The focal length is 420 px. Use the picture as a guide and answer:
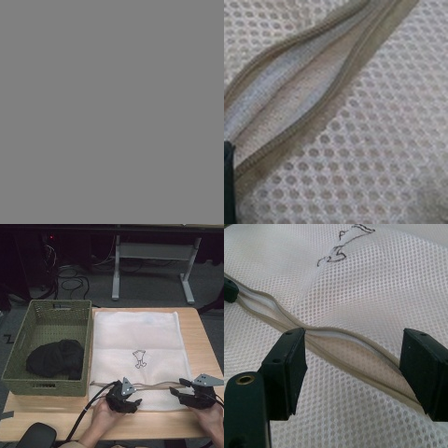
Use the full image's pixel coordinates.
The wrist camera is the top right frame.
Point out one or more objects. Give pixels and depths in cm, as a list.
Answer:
- zipper (331, 33): 14.5 cm

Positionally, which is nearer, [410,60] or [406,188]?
[406,188]

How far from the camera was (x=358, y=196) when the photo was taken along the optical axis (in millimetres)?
112

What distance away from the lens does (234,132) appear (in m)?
0.119

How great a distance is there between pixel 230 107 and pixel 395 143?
4.9 centimetres

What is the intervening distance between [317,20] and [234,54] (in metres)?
0.031

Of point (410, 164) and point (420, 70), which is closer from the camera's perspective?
point (410, 164)

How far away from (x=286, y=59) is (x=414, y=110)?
4.3 centimetres

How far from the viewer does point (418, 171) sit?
10.6cm

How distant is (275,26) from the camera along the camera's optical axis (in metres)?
0.144

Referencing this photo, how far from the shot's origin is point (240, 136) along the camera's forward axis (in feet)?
0.391

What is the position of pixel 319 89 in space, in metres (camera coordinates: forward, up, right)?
(0.131, 0.007, -0.005)

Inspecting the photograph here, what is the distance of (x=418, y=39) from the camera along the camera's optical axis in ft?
0.485

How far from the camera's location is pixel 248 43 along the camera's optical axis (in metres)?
0.140

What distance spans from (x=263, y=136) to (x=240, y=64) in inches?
1.10

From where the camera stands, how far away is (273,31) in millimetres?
143

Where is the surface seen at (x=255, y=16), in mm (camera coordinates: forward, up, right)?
(146, 32, -28)
